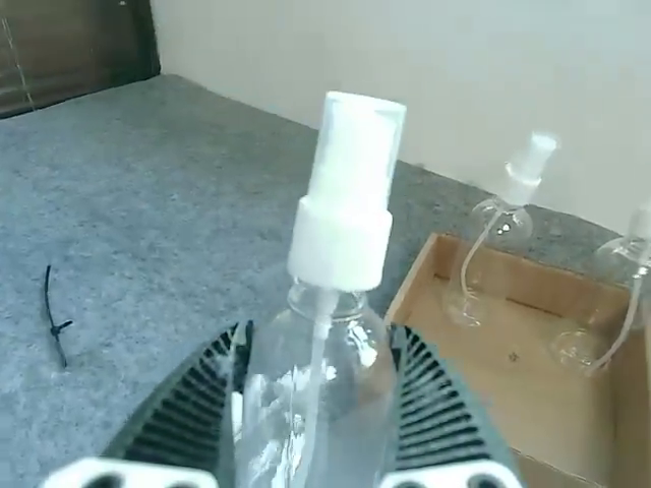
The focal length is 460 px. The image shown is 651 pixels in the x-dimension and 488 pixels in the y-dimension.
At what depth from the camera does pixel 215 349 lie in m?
0.109

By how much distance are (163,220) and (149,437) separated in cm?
37.3

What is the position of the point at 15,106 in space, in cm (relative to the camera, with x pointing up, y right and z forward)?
(18.3, -42.6, 60.6)

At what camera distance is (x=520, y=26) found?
0.403 m

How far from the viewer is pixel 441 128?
0.492 meters

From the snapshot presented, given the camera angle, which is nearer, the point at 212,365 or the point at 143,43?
the point at 212,365

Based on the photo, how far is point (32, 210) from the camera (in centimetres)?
42.7

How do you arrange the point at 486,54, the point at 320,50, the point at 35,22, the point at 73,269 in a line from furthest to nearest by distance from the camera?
the point at 35,22
the point at 320,50
the point at 486,54
the point at 73,269

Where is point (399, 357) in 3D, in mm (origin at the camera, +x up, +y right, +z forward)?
(-28, 15, 113)

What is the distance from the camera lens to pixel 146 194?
45.7 centimetres

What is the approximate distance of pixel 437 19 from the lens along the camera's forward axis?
44.2 cm

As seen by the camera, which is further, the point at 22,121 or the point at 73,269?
the point at 22,121

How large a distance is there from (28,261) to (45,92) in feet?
1.209

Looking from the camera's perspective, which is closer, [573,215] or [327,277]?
[327,277]

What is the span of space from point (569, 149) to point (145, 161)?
0.435 meters

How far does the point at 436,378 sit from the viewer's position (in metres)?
0.100

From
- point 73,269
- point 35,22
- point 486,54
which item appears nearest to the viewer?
point 73,269

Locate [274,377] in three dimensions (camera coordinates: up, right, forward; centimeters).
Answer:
(-3.3, -1.6, 11.2)

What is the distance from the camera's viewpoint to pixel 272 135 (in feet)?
1.877

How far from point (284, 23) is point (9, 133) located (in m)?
0.353

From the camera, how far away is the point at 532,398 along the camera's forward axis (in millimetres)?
293

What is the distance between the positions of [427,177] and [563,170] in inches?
5.29

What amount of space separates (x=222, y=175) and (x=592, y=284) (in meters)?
0.361
